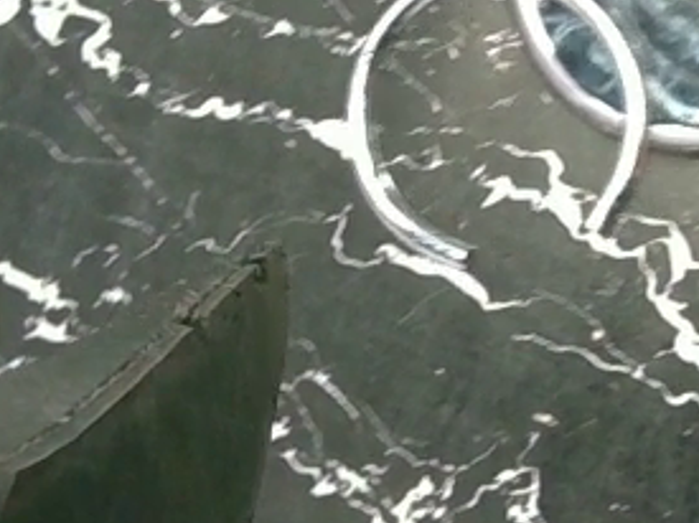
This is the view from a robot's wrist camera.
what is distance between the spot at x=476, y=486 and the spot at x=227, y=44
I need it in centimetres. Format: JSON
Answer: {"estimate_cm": 20.4}
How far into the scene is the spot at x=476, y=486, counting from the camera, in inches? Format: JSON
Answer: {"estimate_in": 16.4}
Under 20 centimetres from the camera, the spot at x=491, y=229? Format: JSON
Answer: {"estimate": false}
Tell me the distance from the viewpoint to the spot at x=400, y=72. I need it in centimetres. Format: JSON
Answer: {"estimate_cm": 42.6}
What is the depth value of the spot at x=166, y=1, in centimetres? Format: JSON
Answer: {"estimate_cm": 47.7}
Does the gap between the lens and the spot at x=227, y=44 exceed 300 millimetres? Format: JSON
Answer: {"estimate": true}
